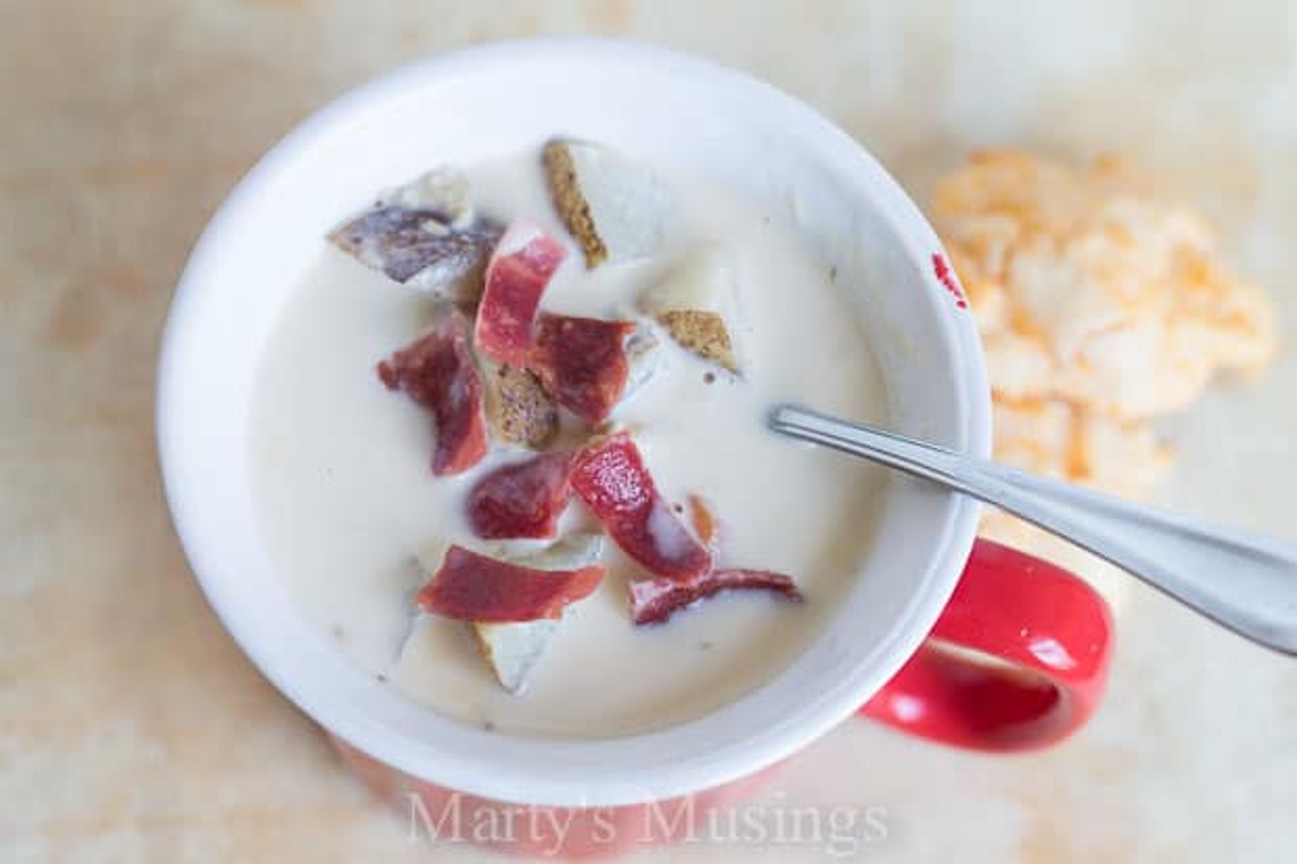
If you measured straight from the bacon piece at (503, 588) to the bowl rim at (578, 754) with a ruler, what would you get (metres)?

0.027 meters

At what distance from the camera does the white bowl appear (metres)?

0.391 meters

Can you see whether the creamy white soup or pixel (1053, 388) is farther from the camera?

pixel (1053, 388)

For this image, determine the depth of the bacon piece at (503, 588). Report lengths in metres.

0.354 meters

Depth of the bowl rim from the viewer (metres)?

0.344 meters

Of pixel (193, 687) and pixel (1262, 578), which one is farther from the camera?

pixel (193, 687)

From the camera, how far is pixel (574, 285) (metres)?

0.387 meters

